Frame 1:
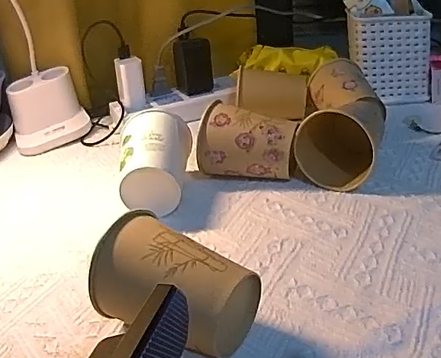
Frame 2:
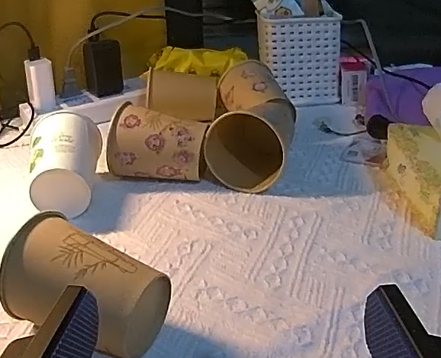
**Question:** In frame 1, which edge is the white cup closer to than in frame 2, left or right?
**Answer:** right

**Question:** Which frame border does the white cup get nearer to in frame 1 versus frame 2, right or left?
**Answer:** right

